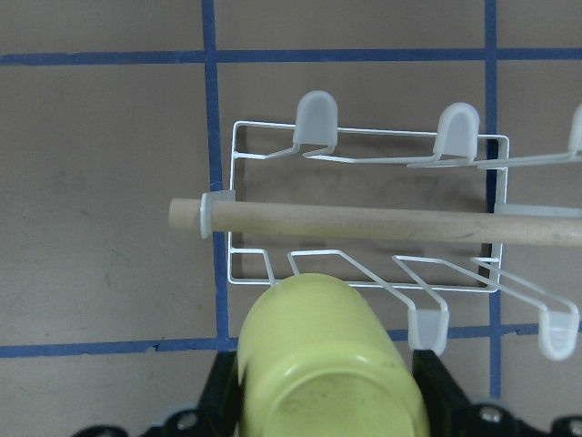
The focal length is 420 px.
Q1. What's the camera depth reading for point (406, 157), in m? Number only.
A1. 0.362

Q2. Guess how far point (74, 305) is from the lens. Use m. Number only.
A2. 0.355

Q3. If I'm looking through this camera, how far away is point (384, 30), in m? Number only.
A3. 0.355

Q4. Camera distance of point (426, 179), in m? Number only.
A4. 0.364

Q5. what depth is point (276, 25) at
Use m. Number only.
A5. 0.350

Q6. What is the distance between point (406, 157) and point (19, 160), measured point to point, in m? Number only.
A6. 0.321

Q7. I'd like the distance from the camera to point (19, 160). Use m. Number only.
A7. 0.346

